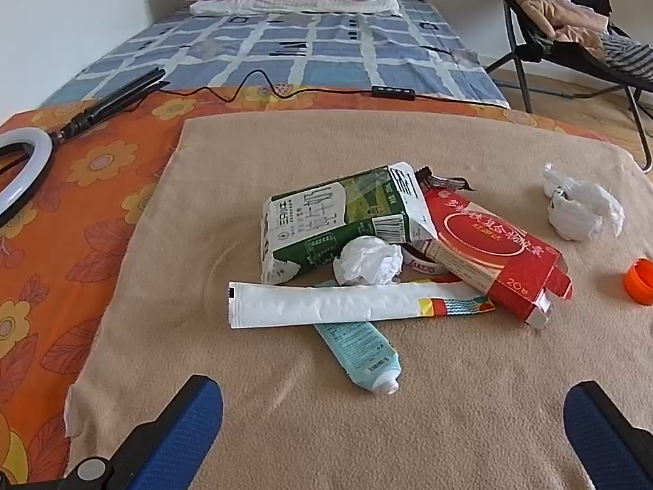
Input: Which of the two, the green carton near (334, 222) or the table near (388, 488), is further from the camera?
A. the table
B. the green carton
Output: B. the green carton
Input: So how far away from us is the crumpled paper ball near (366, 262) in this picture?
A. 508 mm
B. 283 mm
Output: B. 283 mm
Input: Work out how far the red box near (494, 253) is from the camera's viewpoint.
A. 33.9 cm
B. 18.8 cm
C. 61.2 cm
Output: A. 33.9 cm
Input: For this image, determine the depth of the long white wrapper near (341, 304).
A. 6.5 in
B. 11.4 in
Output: B. 11.4 in
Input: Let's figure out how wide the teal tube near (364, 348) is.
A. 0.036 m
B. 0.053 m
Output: A. 0.036 m
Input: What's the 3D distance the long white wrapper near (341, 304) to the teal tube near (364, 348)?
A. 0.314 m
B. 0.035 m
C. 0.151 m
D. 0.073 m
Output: B. 0.035 m
